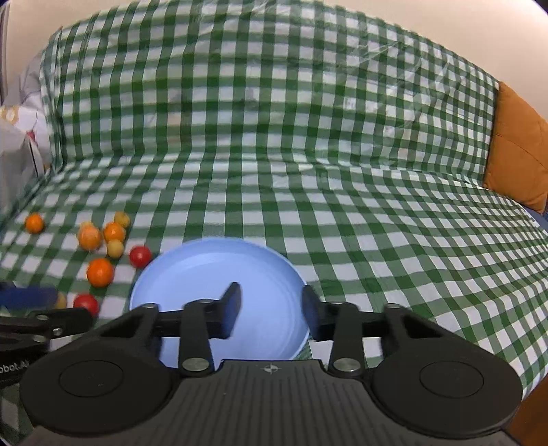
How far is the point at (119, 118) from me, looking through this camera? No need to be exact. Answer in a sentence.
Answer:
The distance from the camera to the point at (119, 118) is 51 cm.
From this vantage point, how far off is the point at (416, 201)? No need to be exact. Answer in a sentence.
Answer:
The depth of the point at (416, 201) is 54 cm.
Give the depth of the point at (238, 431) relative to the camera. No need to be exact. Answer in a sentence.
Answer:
The distance from the camera to the point at (238, 431) is 4 cm.
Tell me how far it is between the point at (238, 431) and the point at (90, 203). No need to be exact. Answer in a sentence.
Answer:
The straight-line distance between the point at (238, 431) and the point at (90, 203) is 51 cm.
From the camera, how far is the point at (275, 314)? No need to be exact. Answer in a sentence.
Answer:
Measured from the camera, the point at (275, 314) is 28 cm away.
